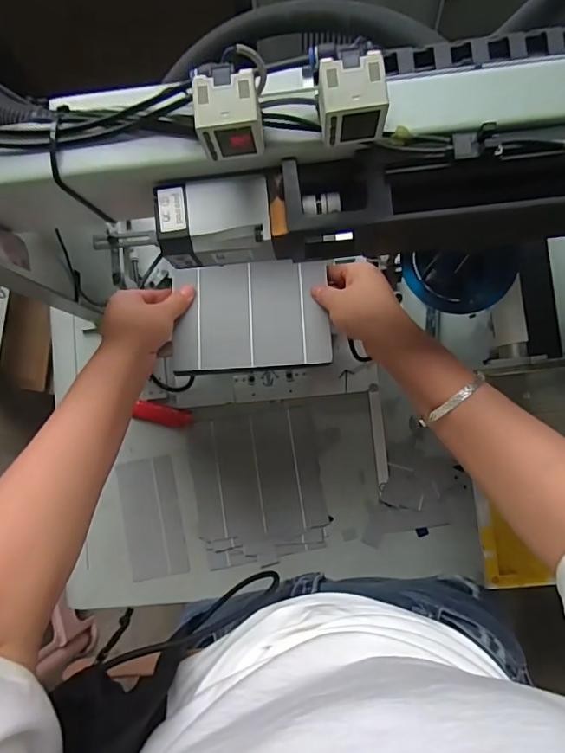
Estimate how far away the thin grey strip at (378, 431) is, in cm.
64.9
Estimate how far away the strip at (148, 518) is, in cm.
66.4
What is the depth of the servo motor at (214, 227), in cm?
30.4
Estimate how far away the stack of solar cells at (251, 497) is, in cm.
65.6
